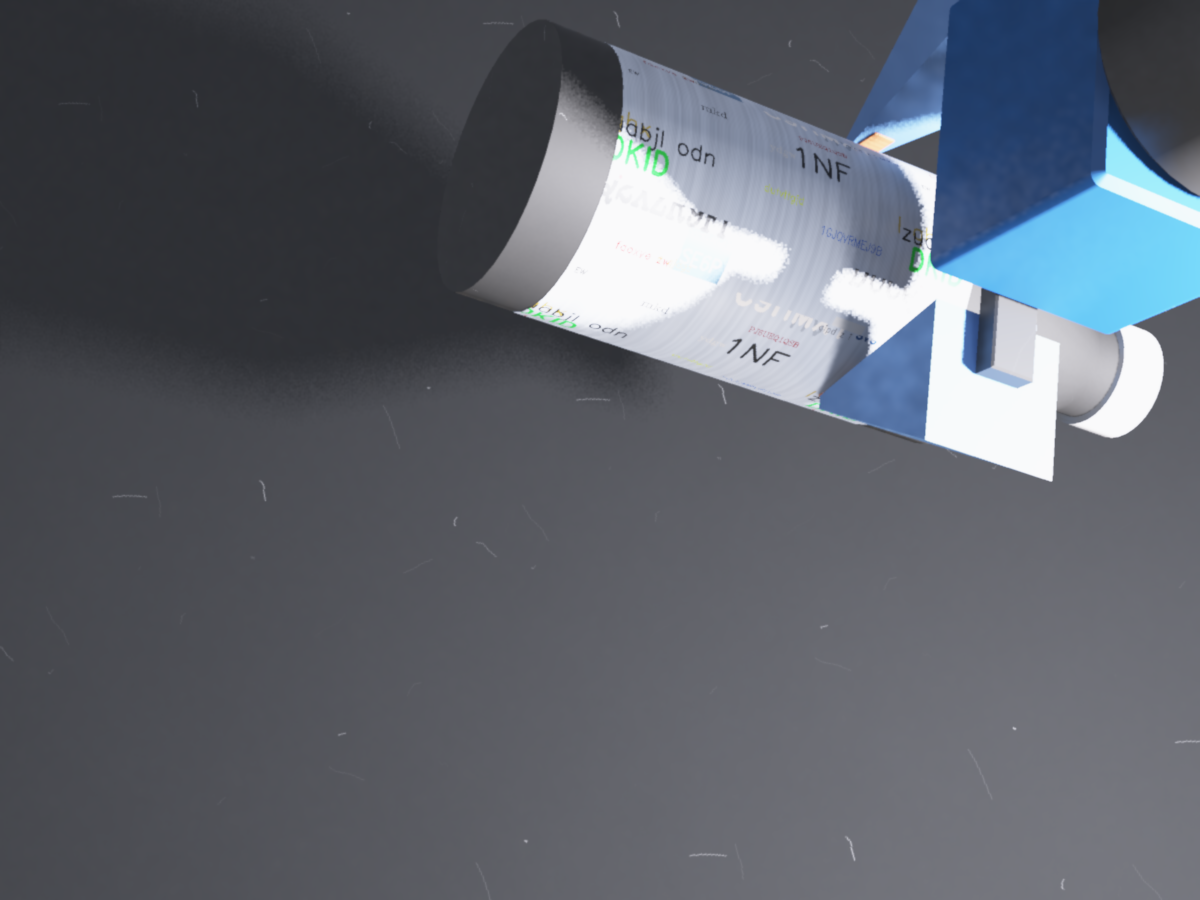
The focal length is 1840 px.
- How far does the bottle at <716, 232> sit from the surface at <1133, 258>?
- Approximately 9.3 cm.
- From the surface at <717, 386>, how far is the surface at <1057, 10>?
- Approximately 38.7 cm.
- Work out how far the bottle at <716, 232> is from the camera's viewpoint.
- Approximately 40.5 cm.
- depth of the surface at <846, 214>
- Approximately 41.9 cm.
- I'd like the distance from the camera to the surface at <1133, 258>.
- Approximately 35.6 cm.
